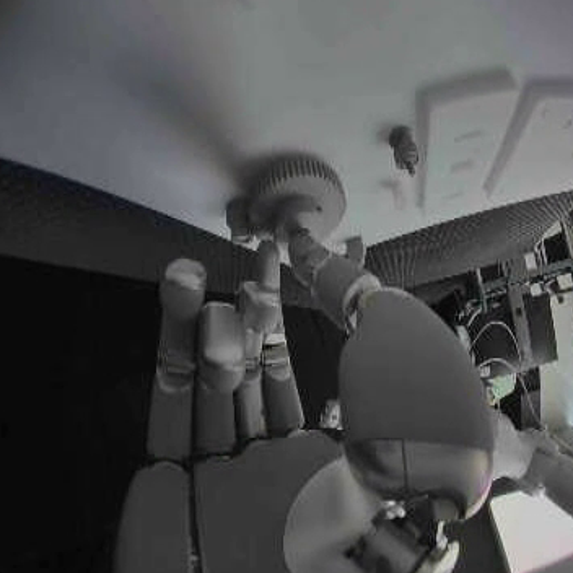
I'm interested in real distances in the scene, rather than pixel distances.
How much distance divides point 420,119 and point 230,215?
123 millimetres

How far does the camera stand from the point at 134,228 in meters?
0.151

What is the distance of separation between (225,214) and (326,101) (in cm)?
9.8

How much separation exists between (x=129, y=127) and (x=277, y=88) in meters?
0.067

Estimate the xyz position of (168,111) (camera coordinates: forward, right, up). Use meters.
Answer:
(0.077, -0.051, 0.061)

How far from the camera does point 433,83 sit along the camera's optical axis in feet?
0.230

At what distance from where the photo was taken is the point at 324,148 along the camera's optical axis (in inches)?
4.44

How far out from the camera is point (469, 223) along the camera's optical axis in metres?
0.215

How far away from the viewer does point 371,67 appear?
69 mm

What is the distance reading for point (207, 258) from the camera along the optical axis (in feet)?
0.751

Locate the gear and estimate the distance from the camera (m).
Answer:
(297,191), 0.121 m

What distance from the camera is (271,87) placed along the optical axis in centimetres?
7.7

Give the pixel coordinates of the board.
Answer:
(166, 64)

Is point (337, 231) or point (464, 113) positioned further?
point (337, 231)

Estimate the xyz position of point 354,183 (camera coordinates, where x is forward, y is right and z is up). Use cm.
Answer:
(14.2, 4.6, 5.8)

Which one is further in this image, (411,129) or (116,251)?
(116,251)

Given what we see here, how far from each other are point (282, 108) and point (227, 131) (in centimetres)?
2.7

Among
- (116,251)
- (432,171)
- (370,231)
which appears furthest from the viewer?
(370,231)

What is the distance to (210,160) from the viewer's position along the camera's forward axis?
0.108 m
